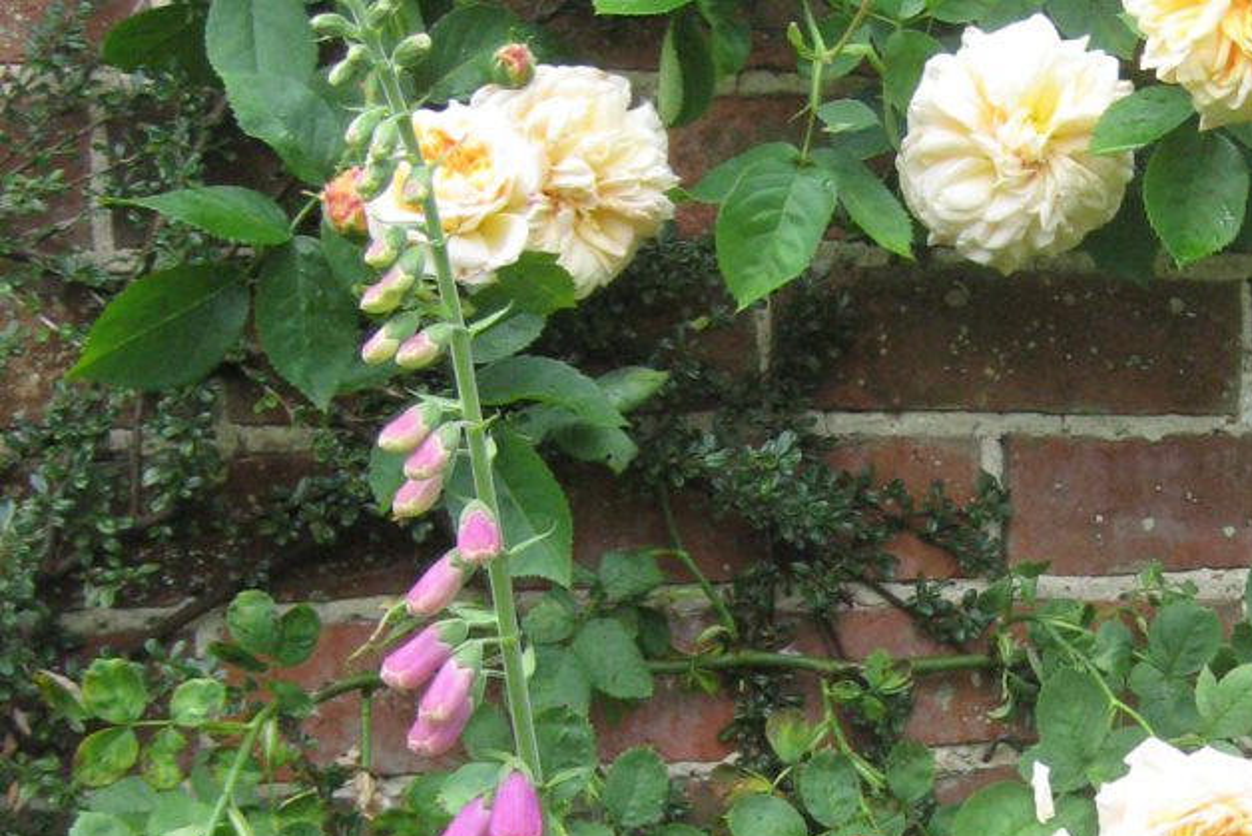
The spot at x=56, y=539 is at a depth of 4.0 feet.
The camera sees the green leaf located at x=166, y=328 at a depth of 3.8 feet.
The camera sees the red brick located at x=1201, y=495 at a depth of 4.4 feet.
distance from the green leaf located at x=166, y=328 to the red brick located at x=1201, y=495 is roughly 1.6 feet
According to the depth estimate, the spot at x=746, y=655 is 4.2 feet from the camera.
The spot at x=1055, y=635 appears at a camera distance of 4.2 feet.
